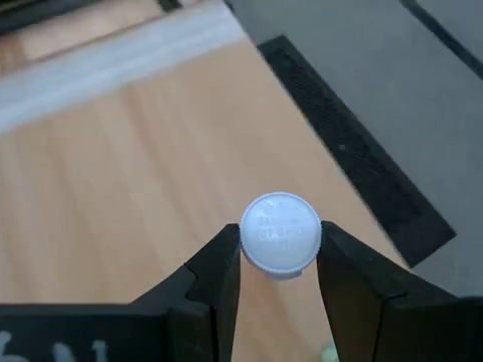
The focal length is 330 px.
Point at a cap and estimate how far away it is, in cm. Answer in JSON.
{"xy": [282, 221], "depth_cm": 10.3}
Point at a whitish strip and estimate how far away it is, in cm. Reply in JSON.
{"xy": [69, 79], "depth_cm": 22.2}
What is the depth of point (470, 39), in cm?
154.6
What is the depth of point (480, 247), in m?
1.163
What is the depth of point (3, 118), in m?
0.210
